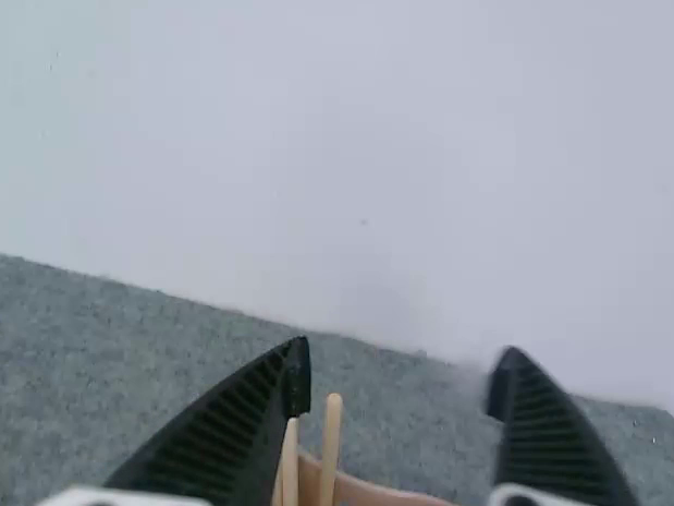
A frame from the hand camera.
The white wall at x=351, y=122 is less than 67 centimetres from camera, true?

Yes.

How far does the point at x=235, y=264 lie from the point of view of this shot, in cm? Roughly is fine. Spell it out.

Forty-seven centimetres.

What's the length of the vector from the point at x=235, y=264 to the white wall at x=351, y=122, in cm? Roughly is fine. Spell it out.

Seventeen centimetres.

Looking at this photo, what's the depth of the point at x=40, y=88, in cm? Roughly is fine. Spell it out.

Forty centimetres.

